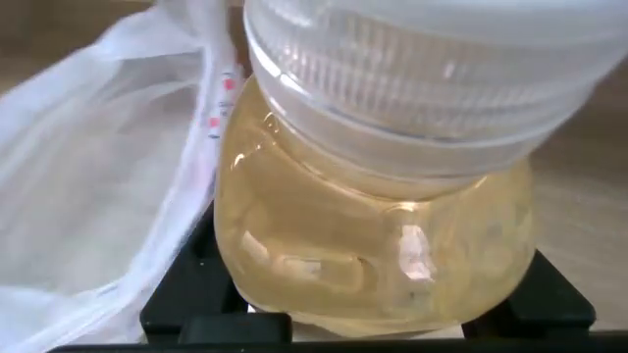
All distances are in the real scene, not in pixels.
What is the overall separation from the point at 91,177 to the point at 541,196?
0.47 meters

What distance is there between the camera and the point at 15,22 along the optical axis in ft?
1.82

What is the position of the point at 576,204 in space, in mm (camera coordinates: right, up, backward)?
(230, -25, -277)

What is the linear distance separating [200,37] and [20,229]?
28.9 centimetres

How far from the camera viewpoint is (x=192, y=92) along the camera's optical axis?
1.269 feet

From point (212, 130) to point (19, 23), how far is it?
547 mm

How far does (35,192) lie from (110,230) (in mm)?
102

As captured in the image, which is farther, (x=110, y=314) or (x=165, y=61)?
(x=165, y=61)

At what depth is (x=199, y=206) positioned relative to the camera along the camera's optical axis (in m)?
0.27

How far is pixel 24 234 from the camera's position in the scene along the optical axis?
1.146ft

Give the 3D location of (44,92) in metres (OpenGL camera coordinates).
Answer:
(-0.272, 0.085, -0.322)

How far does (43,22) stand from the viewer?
54.2 centimetres

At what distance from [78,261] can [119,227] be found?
2.01 inches

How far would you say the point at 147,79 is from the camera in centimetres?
37.6

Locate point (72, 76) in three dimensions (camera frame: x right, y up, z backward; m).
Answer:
(-0.249, 0.102, -0.328)

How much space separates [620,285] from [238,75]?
0.37 meters

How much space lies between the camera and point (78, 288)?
31.6 cm

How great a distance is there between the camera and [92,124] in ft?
1.27

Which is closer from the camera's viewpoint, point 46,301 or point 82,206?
point 46,301

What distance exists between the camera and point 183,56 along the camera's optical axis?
341mm
